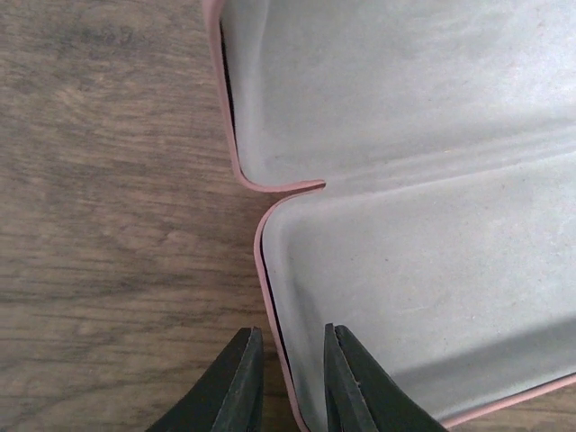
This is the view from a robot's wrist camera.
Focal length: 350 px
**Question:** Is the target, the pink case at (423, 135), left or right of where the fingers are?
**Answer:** Right

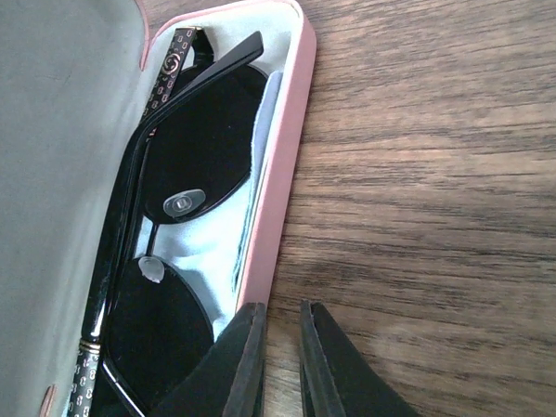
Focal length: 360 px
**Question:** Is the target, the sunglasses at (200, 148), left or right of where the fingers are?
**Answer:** Left

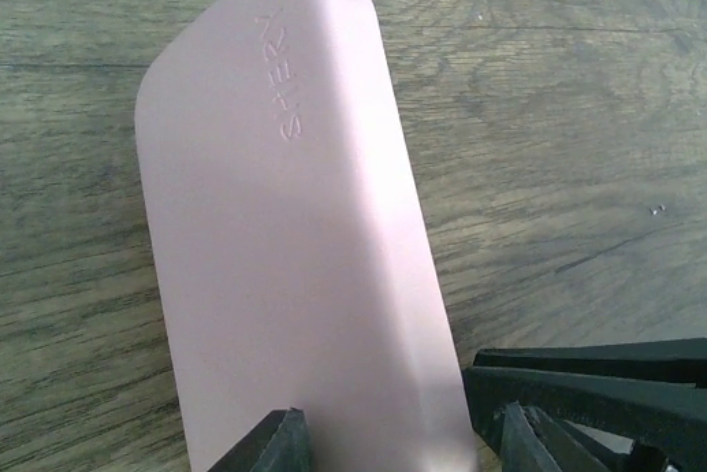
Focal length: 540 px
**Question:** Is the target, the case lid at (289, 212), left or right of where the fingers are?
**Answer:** Left

